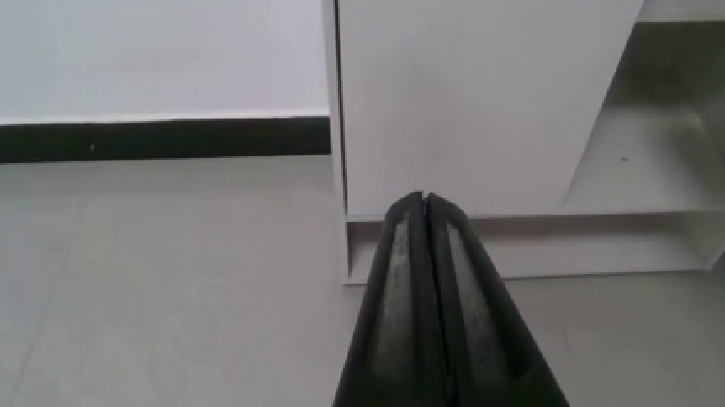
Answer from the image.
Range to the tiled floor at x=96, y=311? Approx. 24.7in
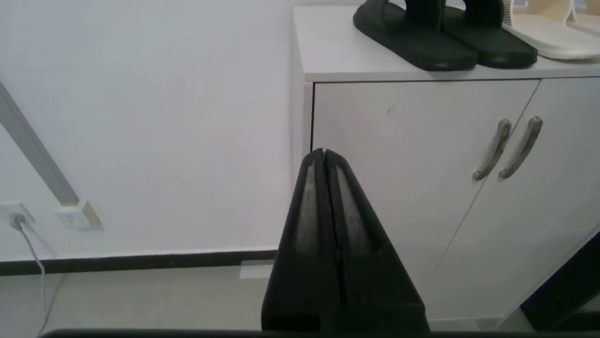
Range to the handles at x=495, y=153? Approx. 13.7in
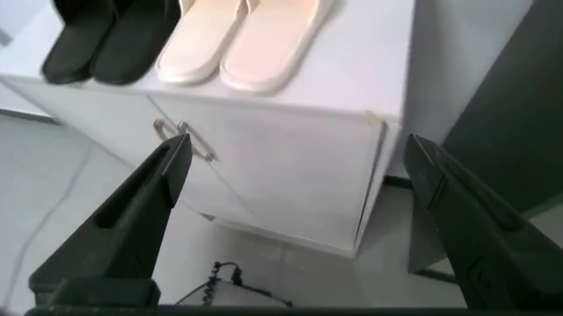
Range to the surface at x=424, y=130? Approx. 29.4in
